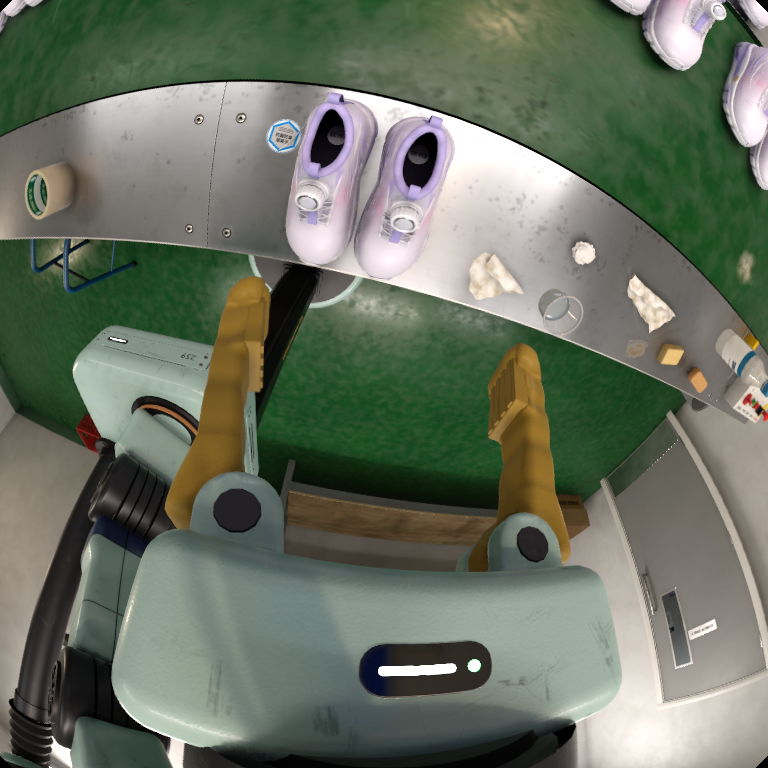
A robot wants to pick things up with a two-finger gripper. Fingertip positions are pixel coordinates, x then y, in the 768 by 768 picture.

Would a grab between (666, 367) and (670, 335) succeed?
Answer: Yes

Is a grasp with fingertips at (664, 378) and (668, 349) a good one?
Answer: No

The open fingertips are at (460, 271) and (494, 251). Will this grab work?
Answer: No

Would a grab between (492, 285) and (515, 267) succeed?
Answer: Yes

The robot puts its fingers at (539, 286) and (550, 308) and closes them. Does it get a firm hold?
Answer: Yes

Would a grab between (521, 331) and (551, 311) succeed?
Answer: No

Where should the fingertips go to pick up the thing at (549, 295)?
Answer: [[533, 307], [563, 286]]

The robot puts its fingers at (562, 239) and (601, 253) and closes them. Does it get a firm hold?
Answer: Yes

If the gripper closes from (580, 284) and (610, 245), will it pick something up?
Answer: No

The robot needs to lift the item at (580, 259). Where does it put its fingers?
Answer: [[572, 266], [590, 235]]

